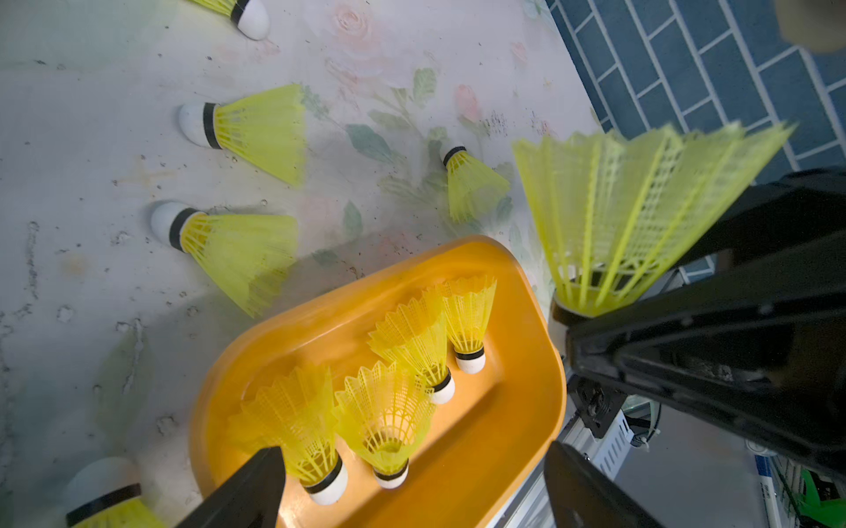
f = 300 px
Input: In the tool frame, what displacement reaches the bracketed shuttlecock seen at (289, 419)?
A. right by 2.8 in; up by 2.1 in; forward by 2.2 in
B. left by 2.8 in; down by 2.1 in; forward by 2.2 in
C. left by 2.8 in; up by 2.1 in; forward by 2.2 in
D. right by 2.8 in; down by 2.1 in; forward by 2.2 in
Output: B
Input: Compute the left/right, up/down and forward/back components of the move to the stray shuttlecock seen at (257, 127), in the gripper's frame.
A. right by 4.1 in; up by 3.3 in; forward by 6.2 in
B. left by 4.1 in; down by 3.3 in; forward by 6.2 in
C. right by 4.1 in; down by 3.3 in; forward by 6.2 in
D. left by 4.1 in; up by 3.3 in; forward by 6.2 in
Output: D
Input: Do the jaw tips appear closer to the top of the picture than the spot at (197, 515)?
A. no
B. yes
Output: B
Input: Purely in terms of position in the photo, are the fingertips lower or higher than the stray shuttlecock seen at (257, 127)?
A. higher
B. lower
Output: B
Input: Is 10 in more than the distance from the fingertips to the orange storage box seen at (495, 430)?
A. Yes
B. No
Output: A
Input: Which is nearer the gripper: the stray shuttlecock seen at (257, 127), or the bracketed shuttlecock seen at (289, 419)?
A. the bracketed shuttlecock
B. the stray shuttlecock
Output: A
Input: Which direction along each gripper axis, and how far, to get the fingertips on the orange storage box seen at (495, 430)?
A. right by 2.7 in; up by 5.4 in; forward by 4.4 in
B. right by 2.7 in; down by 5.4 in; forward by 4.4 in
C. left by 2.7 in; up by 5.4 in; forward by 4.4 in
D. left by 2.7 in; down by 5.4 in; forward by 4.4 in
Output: B
